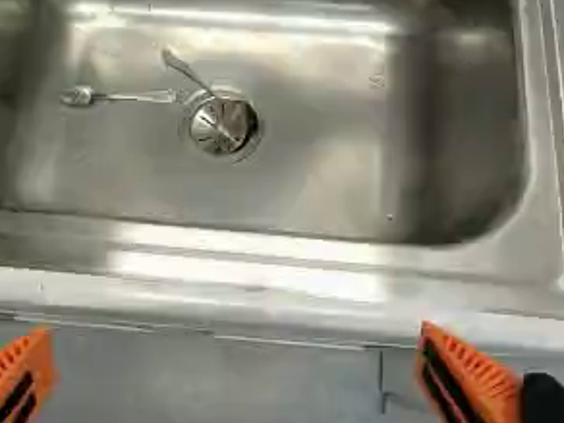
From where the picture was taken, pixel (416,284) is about 36.0 cm away.
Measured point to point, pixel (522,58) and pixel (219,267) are 30.8 cm apart.
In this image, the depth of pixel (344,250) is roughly 35.4 cm.
